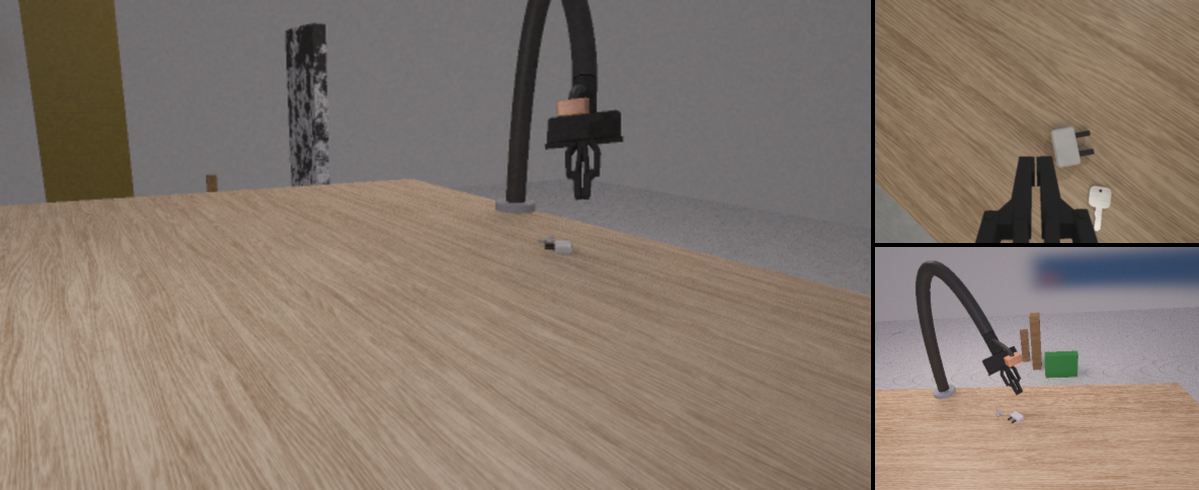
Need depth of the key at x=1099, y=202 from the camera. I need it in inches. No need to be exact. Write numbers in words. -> Eight inches.
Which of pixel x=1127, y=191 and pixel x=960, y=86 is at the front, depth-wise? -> Pixel x=1127, y=191.
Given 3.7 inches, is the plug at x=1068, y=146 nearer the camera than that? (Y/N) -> N.
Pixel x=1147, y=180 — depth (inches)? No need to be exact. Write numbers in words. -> Eight inches.
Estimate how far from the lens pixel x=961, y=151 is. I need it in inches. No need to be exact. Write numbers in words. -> Nine inches.
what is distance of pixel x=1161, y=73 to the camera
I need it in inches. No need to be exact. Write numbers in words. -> Eight inches.
